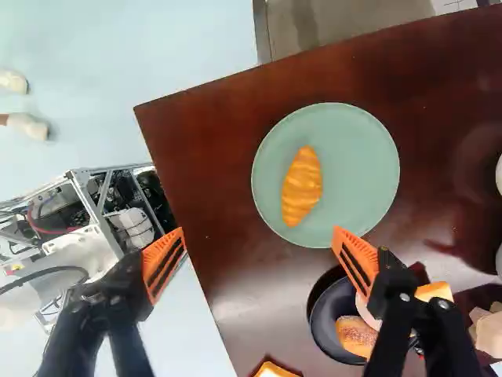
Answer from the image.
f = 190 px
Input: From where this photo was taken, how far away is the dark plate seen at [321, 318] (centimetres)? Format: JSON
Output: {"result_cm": 41.4}
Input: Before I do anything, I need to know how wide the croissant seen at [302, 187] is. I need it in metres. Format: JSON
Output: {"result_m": 0.066}
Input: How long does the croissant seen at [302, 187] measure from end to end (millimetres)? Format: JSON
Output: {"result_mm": 125}
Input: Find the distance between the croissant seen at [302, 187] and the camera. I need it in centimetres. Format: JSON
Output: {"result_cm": 30.8}
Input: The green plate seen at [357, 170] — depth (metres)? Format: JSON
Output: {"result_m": 0.334}
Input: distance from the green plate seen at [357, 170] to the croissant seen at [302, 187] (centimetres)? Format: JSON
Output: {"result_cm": 11.2}
